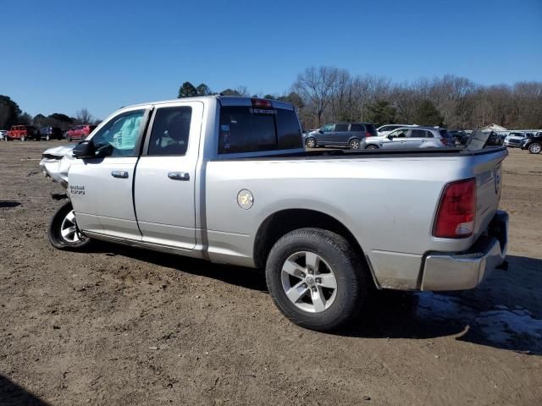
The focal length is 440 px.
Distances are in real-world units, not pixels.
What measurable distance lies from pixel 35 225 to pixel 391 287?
6.13 metres

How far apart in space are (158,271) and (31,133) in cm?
5894

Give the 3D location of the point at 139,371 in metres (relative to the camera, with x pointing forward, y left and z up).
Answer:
(3.02, 0.91, -1.16)

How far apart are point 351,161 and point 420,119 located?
268 ft

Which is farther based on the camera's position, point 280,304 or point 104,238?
point 104,238

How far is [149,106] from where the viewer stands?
15.5ft

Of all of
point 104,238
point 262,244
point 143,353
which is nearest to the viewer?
point 143,353

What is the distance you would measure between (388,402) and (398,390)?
0.15 meters

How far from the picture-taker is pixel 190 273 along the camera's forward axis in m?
5.04

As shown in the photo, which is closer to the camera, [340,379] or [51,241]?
[340,379]

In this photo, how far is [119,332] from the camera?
11.7 ft

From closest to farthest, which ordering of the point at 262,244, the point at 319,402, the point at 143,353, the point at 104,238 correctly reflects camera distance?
the point at 319,402 < the point at 143,353 < the point at 262,244 < the point at 104,238

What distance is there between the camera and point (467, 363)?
3.16m

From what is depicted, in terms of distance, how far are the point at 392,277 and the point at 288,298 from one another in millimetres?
907

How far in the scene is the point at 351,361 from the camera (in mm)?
3180

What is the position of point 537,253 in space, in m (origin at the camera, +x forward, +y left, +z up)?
(5.89, -3.57, -0.68)

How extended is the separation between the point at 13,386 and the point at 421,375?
2687mm

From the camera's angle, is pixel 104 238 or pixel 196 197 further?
pixel 104 238

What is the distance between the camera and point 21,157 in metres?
24.3

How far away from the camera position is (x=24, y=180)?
13438mm

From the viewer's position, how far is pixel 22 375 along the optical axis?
2953 mm

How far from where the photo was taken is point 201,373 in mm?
3012

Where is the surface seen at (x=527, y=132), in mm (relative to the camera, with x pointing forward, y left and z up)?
(52906, -30841, 8513)
